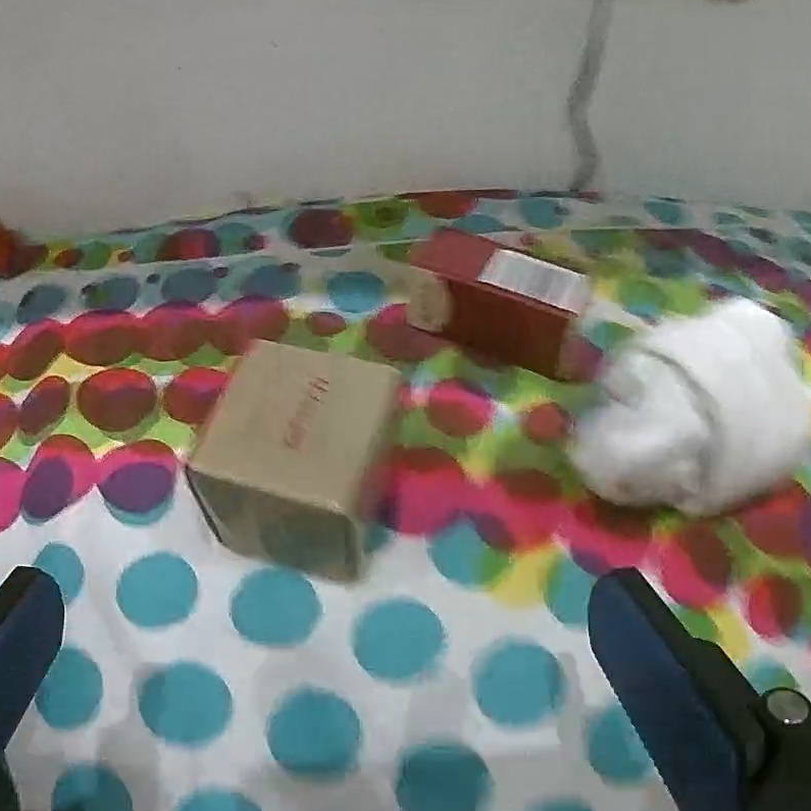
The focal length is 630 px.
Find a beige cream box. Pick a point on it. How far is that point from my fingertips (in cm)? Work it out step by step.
Where the fingertips would meet: at (324, 556), depth: about 13.1 cm
Beige cream box: at (286, 456), depth: about 14.7 cm
Ahead = object depth - fingertip depth = 14.7 - 13.1 = 1.6 cm
Right of the fingertips: about -0.9 cm
Down from the fingertips: about -2.0 cm
Distance = sqrt(ahead^2 + right^2 + down^2) = sqrt(1.6^2 + (-0.9)^2 + (-2.0)^2) = 2.7 cm
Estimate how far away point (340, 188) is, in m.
0.29
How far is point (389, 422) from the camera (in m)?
0.16
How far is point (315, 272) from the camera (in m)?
0.26
